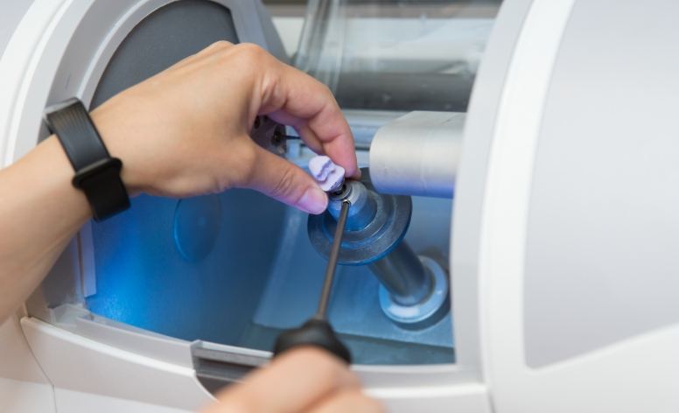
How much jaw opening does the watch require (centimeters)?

approximately 2.0 cm

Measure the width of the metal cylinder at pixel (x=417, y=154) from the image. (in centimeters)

approximately 5.0 cm

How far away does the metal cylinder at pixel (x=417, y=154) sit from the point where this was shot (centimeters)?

approximately 55.5 cm

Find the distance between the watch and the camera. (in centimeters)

approximately 53.3 cm

